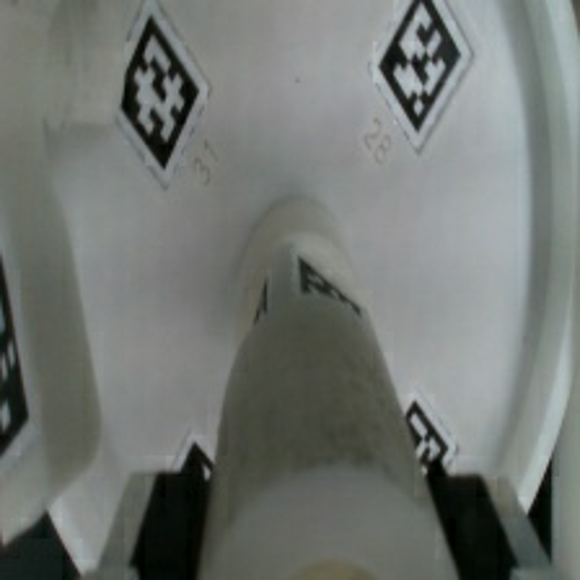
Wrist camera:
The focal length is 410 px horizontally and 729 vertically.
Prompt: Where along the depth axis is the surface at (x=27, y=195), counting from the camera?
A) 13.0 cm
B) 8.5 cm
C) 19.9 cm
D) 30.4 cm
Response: B)

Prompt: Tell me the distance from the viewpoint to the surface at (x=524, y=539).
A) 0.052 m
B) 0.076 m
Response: B)

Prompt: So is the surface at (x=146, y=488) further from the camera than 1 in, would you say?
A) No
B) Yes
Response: B)

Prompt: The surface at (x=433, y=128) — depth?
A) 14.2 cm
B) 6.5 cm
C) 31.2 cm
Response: A)

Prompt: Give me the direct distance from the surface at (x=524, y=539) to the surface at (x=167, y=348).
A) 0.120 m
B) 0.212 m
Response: A)

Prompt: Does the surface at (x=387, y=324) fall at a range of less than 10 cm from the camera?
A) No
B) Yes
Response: A)

